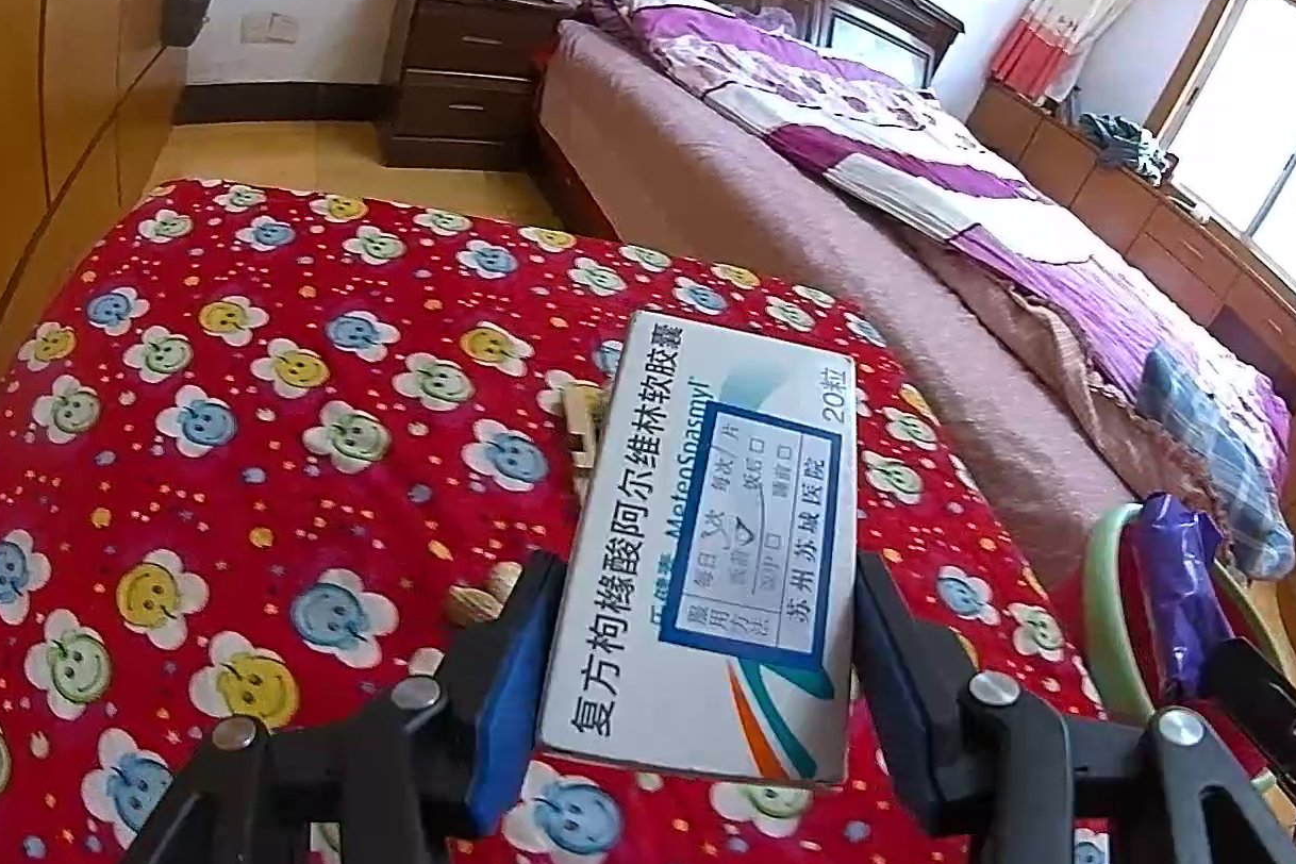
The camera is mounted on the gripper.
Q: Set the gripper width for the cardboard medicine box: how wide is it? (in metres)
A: About 0.05 m.
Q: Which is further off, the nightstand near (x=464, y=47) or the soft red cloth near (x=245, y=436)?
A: The nightstand.
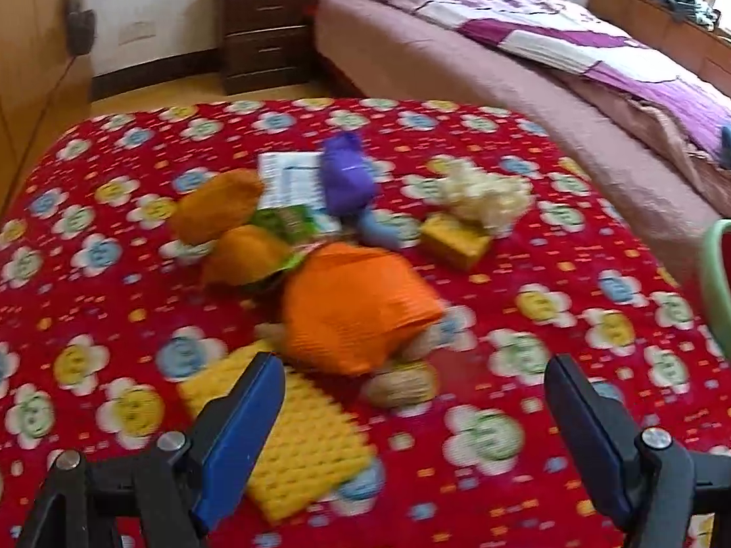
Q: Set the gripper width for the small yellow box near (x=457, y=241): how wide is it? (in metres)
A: About 0.03 m.
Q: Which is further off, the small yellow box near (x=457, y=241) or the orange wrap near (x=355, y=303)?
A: The small yellow box.
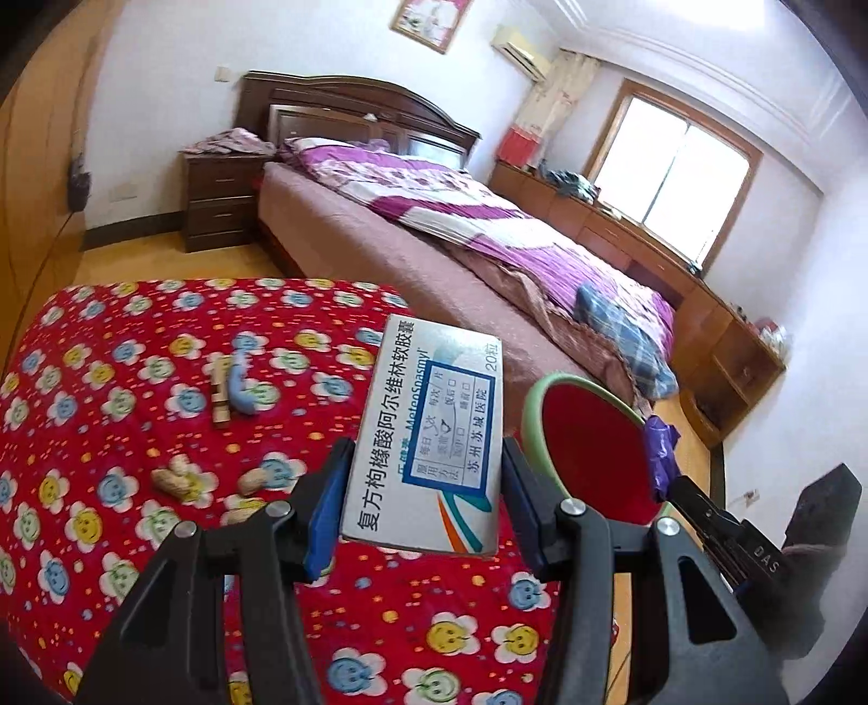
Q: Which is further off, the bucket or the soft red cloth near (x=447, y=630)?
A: The bucket.
